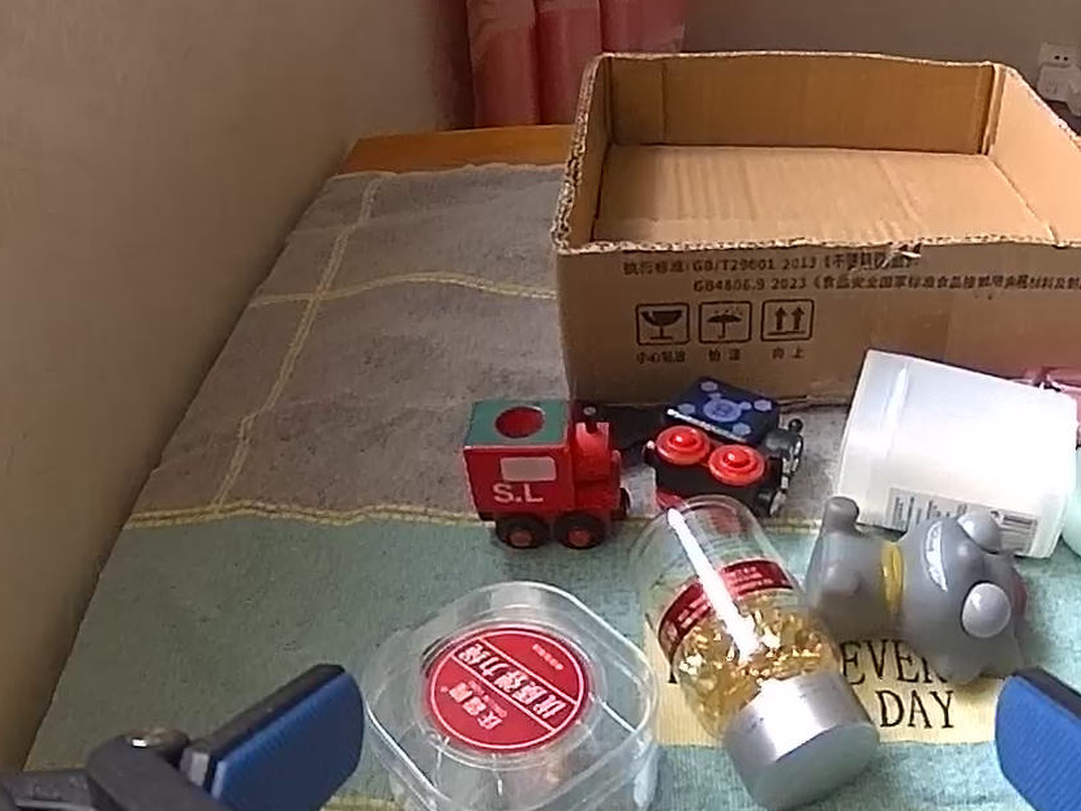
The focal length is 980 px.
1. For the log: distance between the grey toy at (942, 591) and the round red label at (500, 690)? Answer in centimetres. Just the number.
13.3
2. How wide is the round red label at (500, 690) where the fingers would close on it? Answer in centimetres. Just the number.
4.5
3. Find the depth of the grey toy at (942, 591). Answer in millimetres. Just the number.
284
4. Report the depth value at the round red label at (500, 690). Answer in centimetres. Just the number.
25.3
